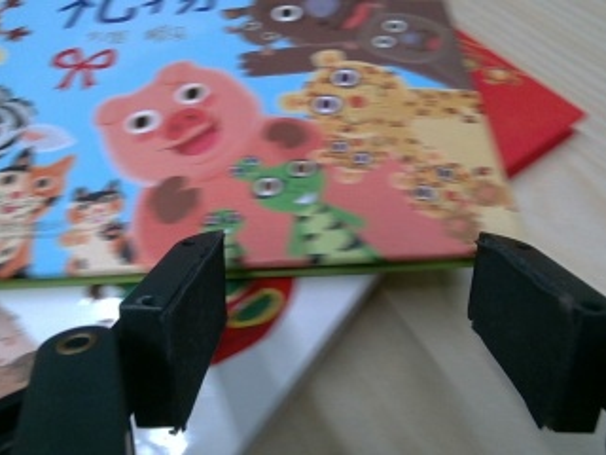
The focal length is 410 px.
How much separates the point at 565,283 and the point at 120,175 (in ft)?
0.37

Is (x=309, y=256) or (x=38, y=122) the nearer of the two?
(x=309, y=256)

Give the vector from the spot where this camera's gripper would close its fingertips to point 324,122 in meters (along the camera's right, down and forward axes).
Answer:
(-0.004, -0.038, 0.013)

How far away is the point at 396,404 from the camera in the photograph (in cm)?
11.4

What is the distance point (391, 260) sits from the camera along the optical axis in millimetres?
103

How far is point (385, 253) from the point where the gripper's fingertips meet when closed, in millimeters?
14

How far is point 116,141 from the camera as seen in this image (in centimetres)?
12.6

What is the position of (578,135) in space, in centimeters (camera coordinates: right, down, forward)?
(10.6, -3.5, 15.6)

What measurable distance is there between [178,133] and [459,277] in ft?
0.32

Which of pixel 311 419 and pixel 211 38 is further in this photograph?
pixel 211 38

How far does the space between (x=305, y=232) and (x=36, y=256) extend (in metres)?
0.07

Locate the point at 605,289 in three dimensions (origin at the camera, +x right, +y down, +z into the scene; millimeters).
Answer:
(94, 19, 125)

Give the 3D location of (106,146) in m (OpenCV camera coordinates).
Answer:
(-0.059, -0.024, 0.125)

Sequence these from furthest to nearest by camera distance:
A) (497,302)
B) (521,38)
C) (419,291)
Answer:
(521,38)
(419,291)
(497,302)

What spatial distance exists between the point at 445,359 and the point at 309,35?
4.57 inches

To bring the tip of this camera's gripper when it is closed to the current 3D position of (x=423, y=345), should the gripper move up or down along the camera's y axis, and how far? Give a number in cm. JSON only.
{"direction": "down", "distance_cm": 2.9}

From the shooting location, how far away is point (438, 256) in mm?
101

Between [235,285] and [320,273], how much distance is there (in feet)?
0.07

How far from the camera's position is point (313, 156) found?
11.9cm

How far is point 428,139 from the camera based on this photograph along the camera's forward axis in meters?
0.12

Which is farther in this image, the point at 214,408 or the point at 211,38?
the point at 211,38

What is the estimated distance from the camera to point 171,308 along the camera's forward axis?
0.06m

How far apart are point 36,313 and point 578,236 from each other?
0.545ft

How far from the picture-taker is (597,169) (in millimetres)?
148

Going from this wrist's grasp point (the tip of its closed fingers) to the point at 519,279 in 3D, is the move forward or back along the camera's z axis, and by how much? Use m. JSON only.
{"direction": "back", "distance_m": 0.039}

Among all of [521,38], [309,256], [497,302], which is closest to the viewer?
[497,302]

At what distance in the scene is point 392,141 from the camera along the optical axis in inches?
4.72
